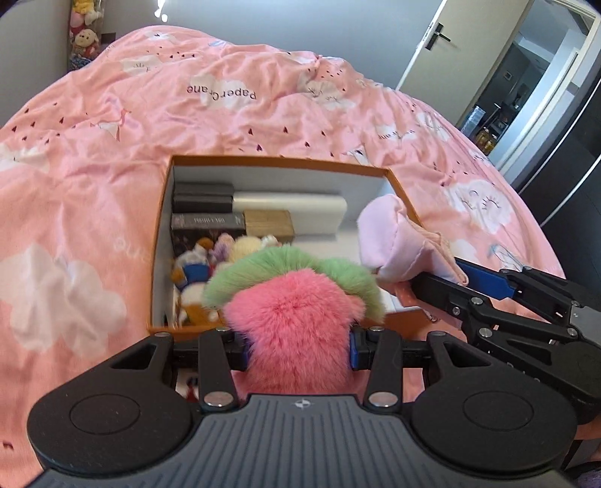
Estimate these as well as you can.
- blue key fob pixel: Not in frame
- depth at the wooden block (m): 0.342
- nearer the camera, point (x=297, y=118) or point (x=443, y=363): point (x=443, y=363)
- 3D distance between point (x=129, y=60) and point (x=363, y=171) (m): 0.758
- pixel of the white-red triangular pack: Not found
